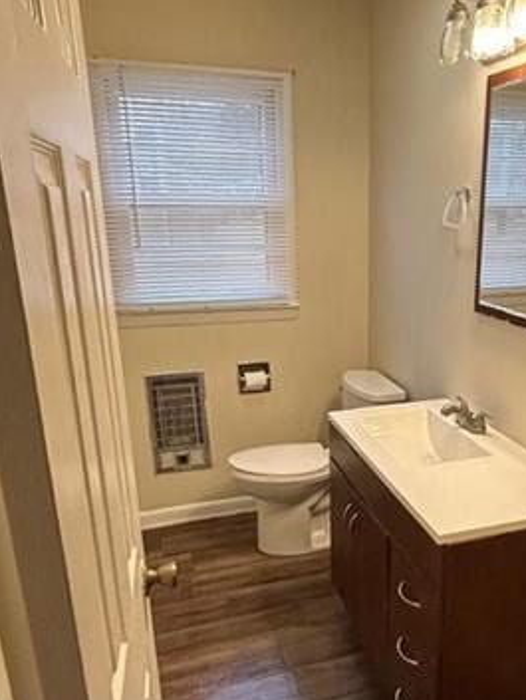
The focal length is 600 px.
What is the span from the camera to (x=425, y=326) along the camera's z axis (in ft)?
7.90

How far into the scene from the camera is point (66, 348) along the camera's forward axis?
69cm

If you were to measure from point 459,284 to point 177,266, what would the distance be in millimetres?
1392

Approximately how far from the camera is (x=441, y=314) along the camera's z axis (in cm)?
225

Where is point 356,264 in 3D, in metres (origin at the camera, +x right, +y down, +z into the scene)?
(0.50, -0.41, 3.04)

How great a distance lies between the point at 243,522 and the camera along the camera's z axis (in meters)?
3.09

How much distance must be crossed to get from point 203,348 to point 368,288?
87cm

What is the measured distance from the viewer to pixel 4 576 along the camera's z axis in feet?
1.83

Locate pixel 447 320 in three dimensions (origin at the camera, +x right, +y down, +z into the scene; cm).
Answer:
(72, -10, 220)

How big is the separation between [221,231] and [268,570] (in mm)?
1585

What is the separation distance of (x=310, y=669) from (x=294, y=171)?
215 cm

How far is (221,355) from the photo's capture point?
3.04 metres

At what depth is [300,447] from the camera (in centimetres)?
288

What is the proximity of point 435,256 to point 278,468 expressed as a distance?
1.14 metres

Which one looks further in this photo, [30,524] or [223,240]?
[223,240]

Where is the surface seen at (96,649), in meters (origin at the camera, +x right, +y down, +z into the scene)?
(-0.17, 0.32, 0.64)

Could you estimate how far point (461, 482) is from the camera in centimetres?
153

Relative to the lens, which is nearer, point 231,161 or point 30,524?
point 30,524

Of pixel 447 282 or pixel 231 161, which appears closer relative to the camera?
pixel 447 282

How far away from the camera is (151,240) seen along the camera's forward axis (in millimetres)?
2924

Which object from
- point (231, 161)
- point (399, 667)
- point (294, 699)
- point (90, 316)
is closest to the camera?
point (90, 316)

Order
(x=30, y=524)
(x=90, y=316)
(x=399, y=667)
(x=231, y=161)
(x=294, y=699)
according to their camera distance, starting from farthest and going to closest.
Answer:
(x=231, y=161) > (x=294, y=699) > (x=399, y=667) > (x=90, y=316) > (x=30, y=524)

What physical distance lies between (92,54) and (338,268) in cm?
133
